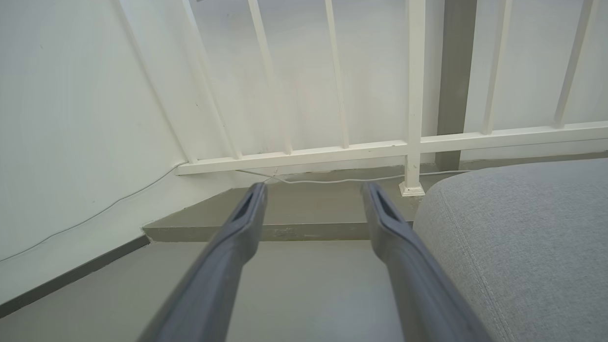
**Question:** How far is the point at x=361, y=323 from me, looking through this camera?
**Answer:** 54.0 cm

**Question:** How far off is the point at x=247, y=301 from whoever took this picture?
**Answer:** 65.1 cm

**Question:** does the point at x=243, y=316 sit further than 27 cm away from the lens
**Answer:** Yes

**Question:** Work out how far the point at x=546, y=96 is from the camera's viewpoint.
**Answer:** 65.4 cm

